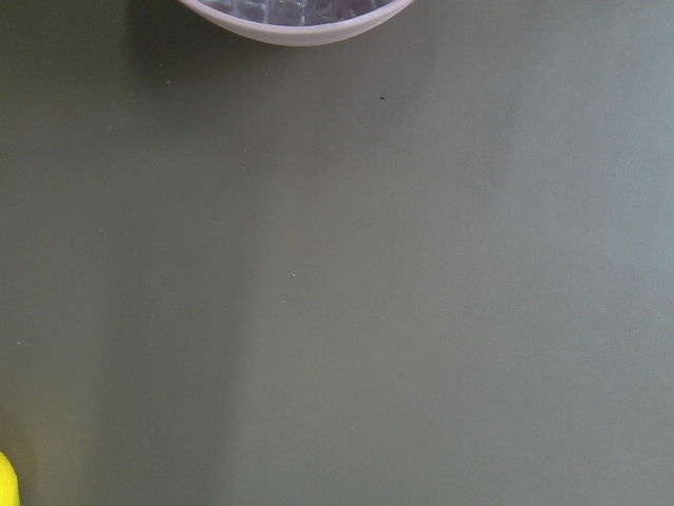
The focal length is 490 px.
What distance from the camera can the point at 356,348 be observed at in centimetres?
33.2

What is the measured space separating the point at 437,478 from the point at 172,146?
0.29 m

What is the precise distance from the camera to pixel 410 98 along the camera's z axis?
32.4cm

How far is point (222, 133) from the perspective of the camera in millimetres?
323

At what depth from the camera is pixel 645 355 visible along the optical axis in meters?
0.34

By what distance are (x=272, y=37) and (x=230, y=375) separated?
0.21m

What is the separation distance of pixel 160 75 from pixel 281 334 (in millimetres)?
189

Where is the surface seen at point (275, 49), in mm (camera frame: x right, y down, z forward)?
(-41, -133, 321)

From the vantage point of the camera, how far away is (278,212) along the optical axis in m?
0.33

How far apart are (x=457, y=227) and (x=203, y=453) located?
23.2cm

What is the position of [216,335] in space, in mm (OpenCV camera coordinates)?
(-82, 57, 330)

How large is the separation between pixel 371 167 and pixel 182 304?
15.7 centimetres

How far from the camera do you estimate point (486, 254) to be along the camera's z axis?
1.085ft

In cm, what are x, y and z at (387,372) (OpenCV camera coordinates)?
(3.3, 8.3, 33.4)

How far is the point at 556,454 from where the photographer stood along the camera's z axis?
0.34 m

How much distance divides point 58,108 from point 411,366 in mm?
291

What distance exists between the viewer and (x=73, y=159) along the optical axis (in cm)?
32.1

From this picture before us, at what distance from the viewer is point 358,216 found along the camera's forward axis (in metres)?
0.33
